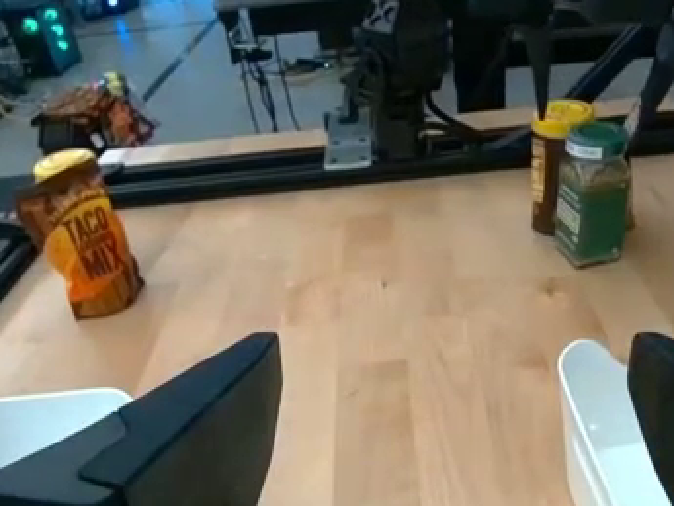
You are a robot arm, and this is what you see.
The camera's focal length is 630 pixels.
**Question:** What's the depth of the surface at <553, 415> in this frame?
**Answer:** 37.1 centimeters

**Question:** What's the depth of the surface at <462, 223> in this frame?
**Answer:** 57.9 centimeters

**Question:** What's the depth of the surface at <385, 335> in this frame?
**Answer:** 46.0 centimeters

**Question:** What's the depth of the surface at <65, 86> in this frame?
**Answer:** 445.3 centimeters

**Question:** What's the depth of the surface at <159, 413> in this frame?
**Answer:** 7.5 centimeters

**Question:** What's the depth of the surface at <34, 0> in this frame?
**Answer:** 465.5 centimeters

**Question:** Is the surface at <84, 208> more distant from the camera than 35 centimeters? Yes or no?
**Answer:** yes

